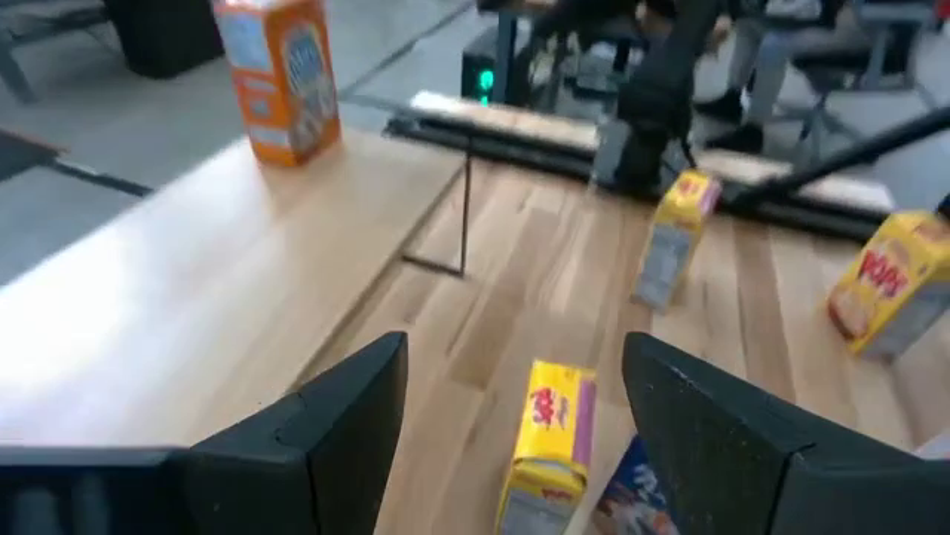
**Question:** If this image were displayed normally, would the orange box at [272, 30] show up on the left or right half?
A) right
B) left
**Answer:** B)

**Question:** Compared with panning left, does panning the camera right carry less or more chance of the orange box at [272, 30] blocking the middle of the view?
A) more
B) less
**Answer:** B)

